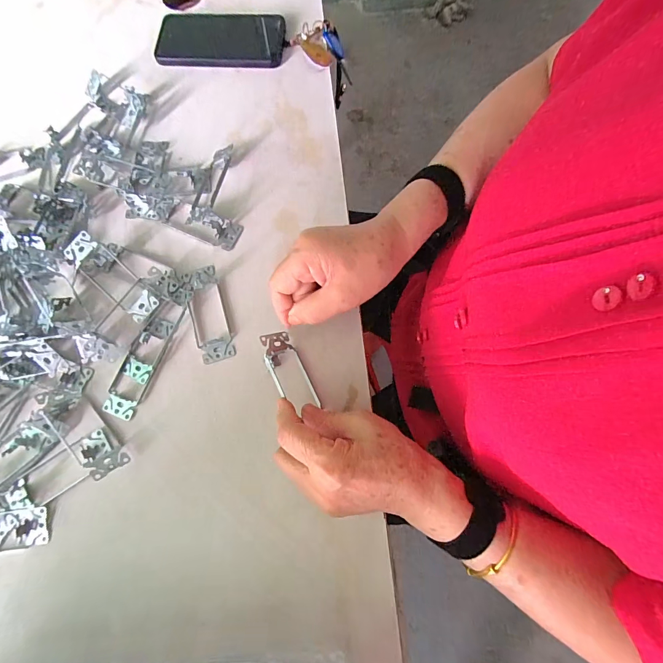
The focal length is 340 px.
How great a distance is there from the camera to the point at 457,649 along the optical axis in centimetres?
89.4

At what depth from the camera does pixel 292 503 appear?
1.038ft

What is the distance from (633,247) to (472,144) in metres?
0.199

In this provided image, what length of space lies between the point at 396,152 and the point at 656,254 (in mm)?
1268

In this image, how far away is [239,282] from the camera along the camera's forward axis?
374 mm

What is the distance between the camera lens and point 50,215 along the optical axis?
39.2 cm

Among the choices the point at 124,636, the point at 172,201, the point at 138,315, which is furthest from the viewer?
the point at 172,201

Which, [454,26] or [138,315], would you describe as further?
[454,26]

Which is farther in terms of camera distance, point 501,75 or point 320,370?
point 501,75

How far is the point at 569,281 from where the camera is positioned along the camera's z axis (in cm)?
18.2

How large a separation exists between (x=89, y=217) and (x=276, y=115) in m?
0.254

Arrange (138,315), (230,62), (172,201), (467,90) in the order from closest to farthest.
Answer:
(138,315) → (172,201) → (230,62) → (467,90)

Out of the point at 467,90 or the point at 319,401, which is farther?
the point at 467,90

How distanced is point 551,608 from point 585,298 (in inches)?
9.36

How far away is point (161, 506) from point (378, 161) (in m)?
1.248

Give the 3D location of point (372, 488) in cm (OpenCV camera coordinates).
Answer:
(3.0, 11.8, 25.6)

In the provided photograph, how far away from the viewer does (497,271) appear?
0.702ft

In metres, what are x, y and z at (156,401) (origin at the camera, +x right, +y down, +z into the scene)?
(-0.175, 0.070, 0.337)

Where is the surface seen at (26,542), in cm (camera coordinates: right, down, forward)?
(-28.3, 19.6, 30.8)

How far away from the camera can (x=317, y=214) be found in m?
0.391

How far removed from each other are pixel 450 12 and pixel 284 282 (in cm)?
159.0

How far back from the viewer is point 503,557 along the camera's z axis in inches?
10.27

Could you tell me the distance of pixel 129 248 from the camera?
39.0 cm
